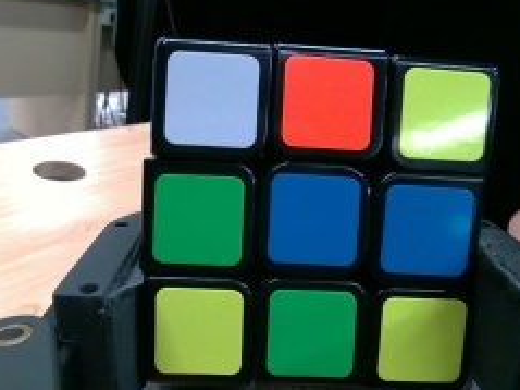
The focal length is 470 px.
Q: How far from the camera would you say the colour cube is?
1. 84 mm
2. 183 mm
3. 39 mm
A: 1
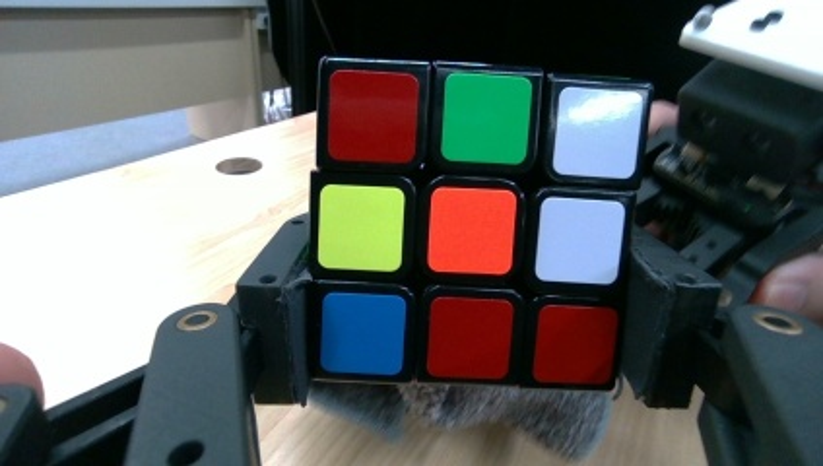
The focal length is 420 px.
Q: How far from the camera would you say the colour cube is?
1. 81 mm
2. 126 mm
A: 1
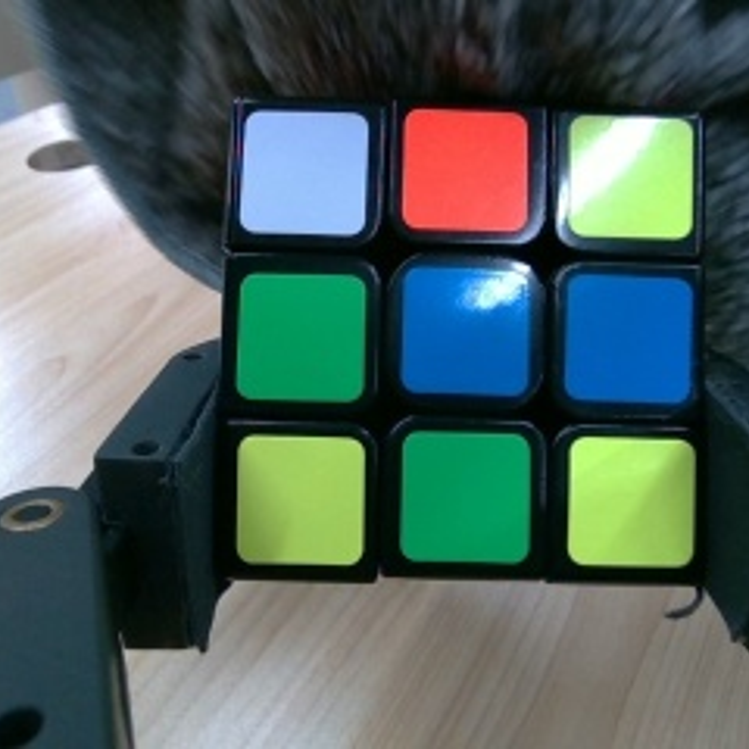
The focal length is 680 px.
Q: How far from the camera would you say the colour cube is?
1. 22 mm
2. 44 mm
3. 87 mm
A: 3
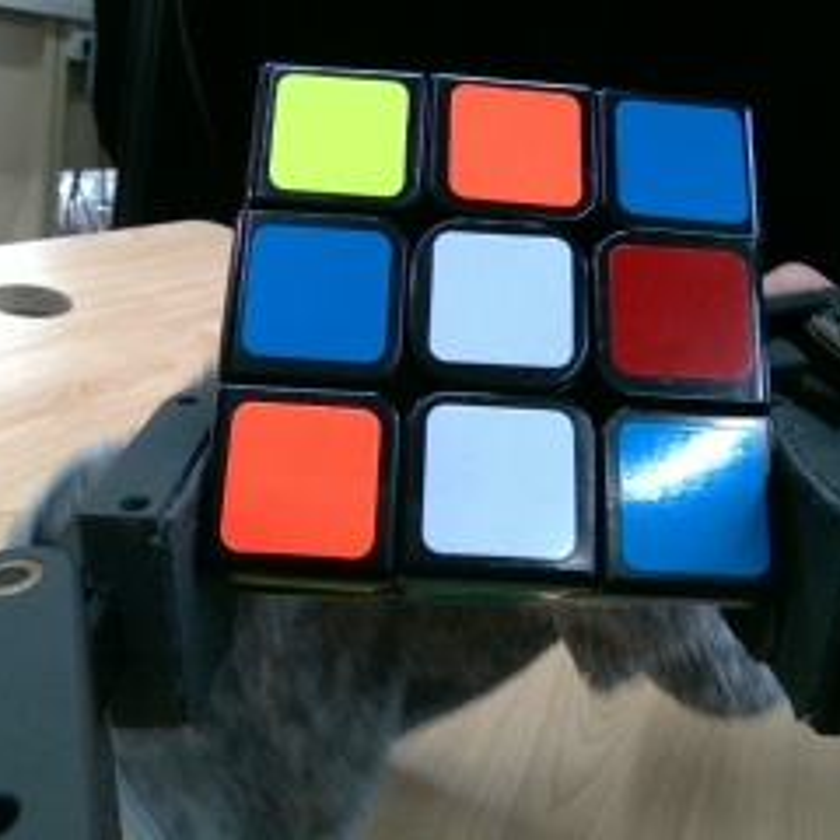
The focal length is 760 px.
Q: How far from the camera would you say the scrambled puzzle cube is?
1. 42 mm
2. 84 mm
A: 2
